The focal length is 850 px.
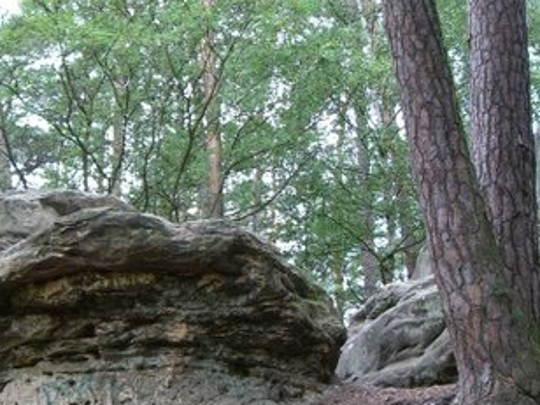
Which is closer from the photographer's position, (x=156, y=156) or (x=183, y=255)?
(x=183, y=255)

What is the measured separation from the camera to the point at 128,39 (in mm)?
11864

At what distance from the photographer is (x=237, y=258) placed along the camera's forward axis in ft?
22.1

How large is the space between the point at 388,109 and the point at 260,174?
9.85 feet

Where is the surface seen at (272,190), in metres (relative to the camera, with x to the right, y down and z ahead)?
(0.05, -0.24, 16.77)

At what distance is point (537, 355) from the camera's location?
203 inches

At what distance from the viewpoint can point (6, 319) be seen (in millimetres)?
6823

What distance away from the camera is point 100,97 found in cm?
1420

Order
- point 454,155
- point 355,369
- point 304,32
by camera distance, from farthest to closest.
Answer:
point 304,32 → point 355,369 → point 454,155

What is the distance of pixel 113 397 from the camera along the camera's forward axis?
6.36 meters

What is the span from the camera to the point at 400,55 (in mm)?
5463

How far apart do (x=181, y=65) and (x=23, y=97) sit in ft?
8.15

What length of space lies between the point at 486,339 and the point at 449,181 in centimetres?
97

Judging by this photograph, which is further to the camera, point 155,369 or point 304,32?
point 304,32

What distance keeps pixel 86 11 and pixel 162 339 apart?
681cm

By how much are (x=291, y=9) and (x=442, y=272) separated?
8307mm

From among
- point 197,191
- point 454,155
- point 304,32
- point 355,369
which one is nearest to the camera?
point 454,155

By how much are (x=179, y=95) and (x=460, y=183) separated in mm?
8452

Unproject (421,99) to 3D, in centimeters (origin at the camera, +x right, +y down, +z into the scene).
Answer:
(95, -65, 540)

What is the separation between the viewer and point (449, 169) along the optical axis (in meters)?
5.30

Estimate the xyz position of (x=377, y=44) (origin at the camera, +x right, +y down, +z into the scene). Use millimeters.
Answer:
(2053, -3012, 16255)

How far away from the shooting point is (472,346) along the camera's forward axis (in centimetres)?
513

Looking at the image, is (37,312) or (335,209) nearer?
(37,312)
